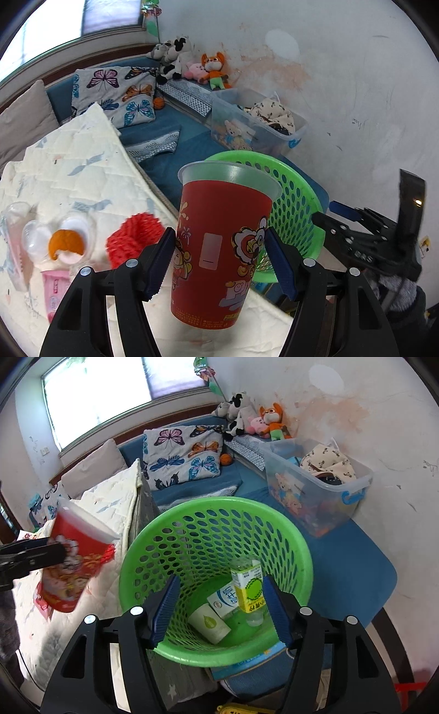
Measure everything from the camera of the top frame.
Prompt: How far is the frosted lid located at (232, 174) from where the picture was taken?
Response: about 9.9 cm

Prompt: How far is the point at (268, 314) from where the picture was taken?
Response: about 17.3 cm

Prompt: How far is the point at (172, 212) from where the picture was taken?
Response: about 25.4 cm

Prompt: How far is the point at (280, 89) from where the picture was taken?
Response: about 73.5 cm

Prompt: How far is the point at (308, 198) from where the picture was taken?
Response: about 33.2 cm

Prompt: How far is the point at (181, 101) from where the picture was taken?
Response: about 93.9 cm

